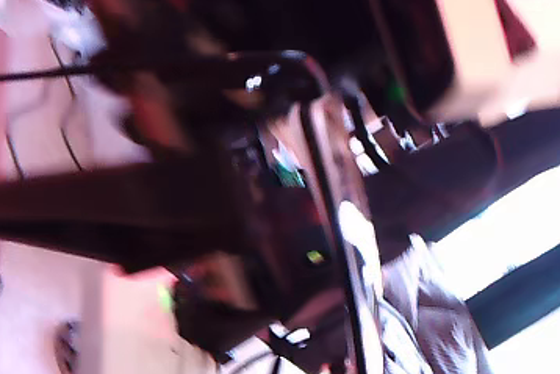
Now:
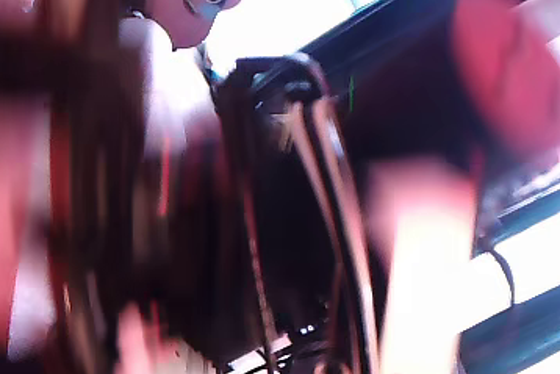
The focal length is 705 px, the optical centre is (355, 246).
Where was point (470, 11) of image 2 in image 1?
moved
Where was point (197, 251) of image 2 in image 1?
moved
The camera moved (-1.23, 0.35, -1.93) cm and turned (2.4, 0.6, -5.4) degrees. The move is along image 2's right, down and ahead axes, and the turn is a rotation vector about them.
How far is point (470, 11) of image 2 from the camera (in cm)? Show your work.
Match in image 1: it moved, so can't triangulate
Estimated depth: about 20.0 cm
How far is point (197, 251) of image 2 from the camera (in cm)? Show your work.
Match in image 1: it moved, so can't triangulate
Estimated depth: about 20.2 cm
